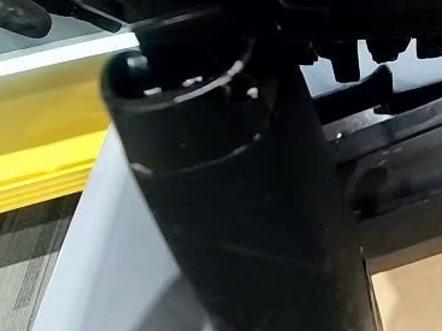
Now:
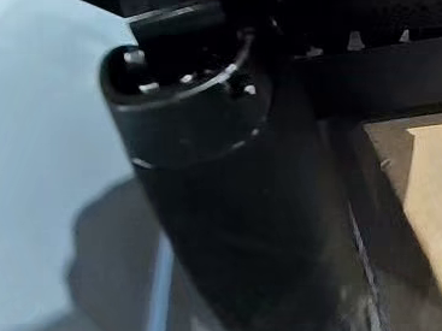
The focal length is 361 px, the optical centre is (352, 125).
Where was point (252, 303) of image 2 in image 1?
on the gripper
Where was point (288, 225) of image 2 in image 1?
on the gripper
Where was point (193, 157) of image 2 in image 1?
on the gripper
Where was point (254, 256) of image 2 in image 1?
on the gripper
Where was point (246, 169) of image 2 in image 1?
on the gripper
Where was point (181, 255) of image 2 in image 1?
on the gripper
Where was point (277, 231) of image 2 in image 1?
on the gripper
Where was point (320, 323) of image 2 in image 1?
on the gripper
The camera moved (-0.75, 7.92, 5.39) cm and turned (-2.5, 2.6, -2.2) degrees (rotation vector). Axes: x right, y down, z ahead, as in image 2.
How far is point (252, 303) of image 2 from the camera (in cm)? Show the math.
Match in image 1: it moves with the camera, so can't triangulate
Depth ≈ 7.3 cm
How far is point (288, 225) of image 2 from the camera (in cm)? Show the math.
Match in image 1: it moves with the camera, so can't triangulate
Depth ≈ 6.5 cm
